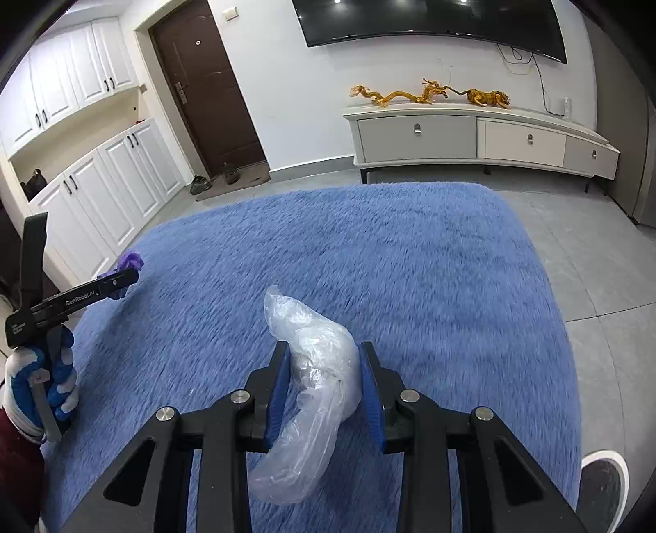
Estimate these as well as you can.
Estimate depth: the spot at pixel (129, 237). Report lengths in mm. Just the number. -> 1535
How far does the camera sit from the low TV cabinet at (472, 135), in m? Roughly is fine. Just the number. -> 0.90
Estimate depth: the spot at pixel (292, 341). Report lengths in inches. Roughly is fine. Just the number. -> 5
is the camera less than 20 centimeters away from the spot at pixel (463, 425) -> yes
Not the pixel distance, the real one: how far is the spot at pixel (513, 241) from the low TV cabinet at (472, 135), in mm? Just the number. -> 1158
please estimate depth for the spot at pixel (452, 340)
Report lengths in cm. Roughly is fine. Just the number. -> 13
